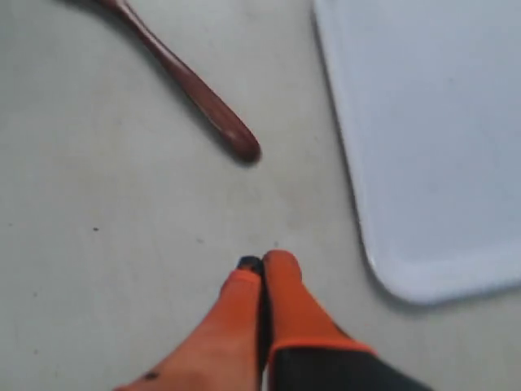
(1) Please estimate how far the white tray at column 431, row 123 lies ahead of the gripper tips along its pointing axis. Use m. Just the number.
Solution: 0.134
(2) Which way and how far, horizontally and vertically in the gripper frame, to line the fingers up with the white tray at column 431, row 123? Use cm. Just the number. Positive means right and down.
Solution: (10.2, -2.1)
